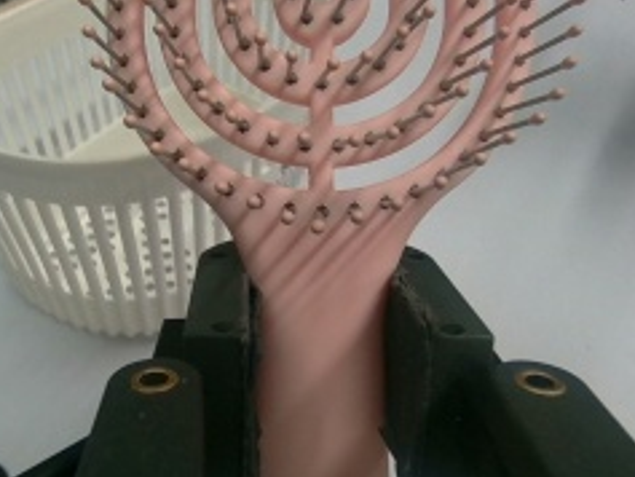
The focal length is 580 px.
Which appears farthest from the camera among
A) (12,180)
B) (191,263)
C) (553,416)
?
(191,263)

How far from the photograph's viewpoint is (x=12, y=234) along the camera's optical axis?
19.0cm

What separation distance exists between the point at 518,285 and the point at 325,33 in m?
0.231

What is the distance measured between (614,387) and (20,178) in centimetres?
23.9

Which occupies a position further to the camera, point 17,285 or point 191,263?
point 17,285

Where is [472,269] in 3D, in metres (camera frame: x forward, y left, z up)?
(0.287, -0.074, -0.015)

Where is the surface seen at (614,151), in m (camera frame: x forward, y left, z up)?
(0.364, -0.175, 0.052)

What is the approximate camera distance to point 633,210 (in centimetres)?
32.9

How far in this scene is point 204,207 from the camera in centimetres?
18.7

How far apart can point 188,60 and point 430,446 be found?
0.059 m

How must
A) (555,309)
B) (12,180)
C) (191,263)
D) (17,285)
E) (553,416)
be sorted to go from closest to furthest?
(553,416) → (12,180) → (191,263) → (17,285) → (555,309)

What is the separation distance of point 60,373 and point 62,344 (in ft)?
0.046

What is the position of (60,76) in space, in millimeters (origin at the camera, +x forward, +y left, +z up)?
(234, 108, 68)

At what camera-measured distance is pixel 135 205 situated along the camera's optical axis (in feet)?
0.595

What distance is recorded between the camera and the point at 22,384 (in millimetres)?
217

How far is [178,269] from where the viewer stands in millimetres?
203

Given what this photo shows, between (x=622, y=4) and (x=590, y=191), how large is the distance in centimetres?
25.9

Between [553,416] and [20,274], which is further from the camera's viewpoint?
[20,274]

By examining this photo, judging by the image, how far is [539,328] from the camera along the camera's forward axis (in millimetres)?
267

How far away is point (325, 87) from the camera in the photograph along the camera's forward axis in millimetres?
77

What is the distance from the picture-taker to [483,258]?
0.963 ft
